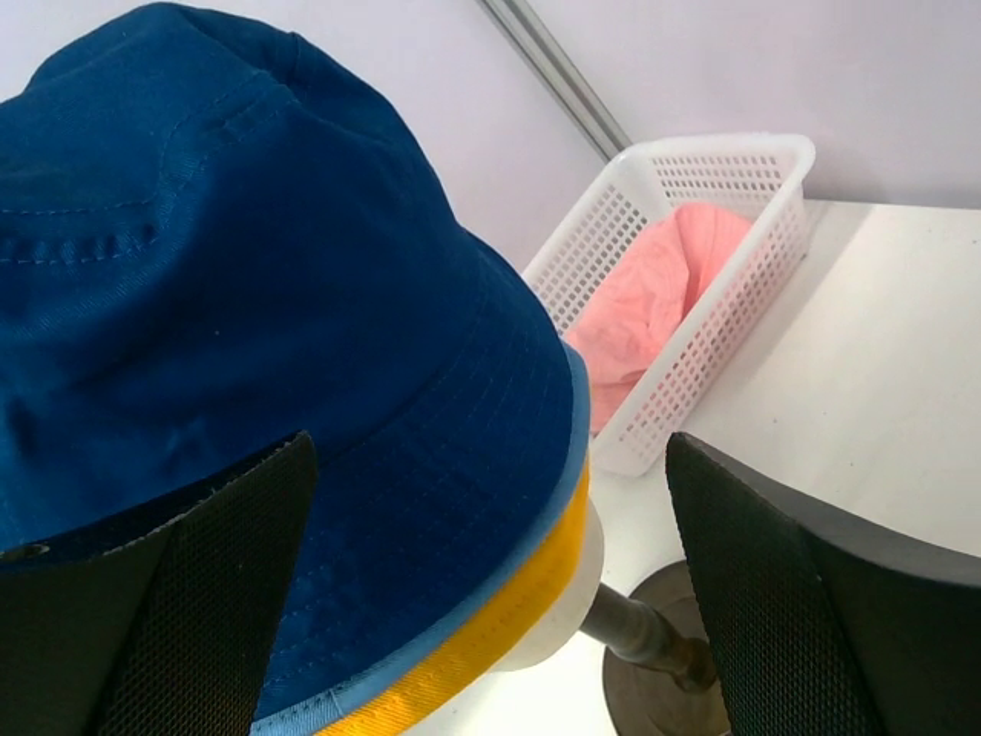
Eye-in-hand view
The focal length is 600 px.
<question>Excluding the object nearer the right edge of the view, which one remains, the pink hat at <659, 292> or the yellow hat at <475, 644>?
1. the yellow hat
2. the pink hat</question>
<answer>1</answer>
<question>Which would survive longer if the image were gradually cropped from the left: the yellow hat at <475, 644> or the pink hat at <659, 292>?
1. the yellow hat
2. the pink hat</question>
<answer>2</answer>
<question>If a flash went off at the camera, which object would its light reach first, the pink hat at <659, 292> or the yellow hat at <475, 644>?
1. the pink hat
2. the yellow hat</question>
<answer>2</answer>
